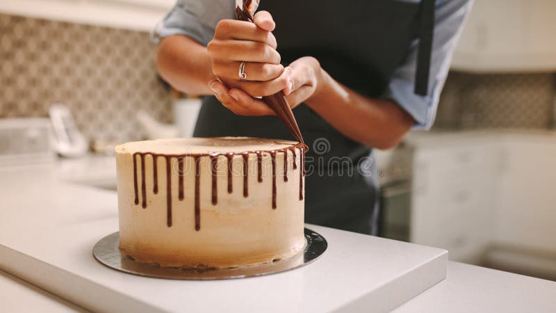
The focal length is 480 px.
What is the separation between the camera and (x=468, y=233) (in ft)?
11.6

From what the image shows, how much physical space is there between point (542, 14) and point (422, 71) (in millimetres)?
3179

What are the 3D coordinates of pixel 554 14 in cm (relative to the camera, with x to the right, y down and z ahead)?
(214, -110, 368)

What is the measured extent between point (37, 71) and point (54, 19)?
0.27m

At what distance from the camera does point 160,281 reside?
0.63 metres

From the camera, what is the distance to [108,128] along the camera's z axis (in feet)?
8.38

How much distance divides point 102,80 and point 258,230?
2.06m

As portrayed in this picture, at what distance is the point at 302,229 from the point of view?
2.66 ft

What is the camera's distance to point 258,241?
0.73 metres

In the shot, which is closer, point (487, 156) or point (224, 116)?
point (224, 116)

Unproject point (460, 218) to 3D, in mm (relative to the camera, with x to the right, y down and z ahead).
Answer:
(1320, 445, 3447)

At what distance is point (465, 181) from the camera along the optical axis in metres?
3.46

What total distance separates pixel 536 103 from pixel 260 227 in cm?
417

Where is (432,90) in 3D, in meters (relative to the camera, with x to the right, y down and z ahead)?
(0.42, -0.18, 1.29)

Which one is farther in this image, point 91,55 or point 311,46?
point 91,55

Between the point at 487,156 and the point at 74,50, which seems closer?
the point at 74,50

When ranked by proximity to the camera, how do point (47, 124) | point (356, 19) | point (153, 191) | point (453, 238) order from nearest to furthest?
1. point (153, 191)
2. point (356, 19)
3. point (47, 124)
4. point (453, 238)

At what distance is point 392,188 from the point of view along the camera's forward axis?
9.57ft

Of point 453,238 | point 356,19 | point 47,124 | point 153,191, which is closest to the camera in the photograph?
point 153,191

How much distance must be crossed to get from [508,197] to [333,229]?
10.9ft

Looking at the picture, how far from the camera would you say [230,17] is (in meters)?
1.19

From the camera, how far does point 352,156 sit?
4.24 ft

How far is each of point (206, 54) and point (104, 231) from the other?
1.47 ft
